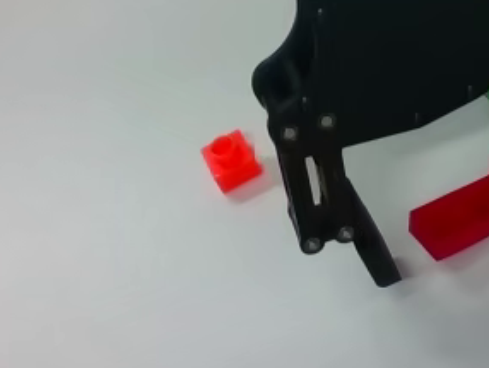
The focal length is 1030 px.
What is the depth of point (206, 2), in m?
0.413
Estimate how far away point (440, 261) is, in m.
0.313
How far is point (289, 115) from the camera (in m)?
0.249
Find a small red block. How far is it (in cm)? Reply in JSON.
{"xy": [231, 158], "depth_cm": 34.6}
